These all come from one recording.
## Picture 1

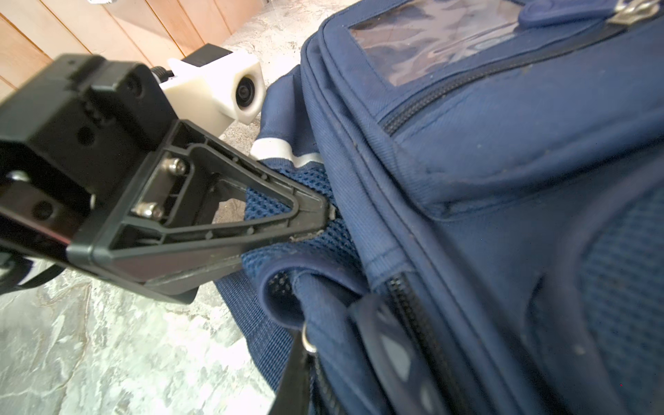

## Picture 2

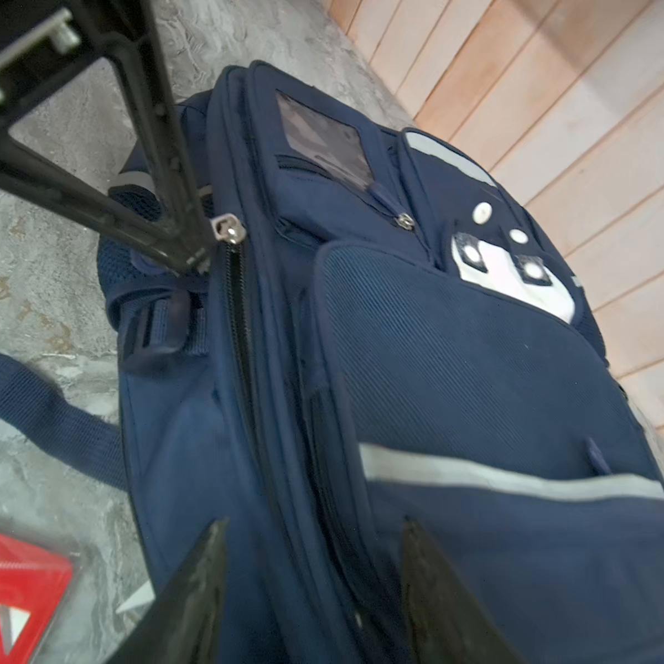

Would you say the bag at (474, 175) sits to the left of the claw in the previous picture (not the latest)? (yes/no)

no

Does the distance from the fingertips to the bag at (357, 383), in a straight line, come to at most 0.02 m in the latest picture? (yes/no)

no

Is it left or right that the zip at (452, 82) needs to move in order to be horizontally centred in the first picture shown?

left

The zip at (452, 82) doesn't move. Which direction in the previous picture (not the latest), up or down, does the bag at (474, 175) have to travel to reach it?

up

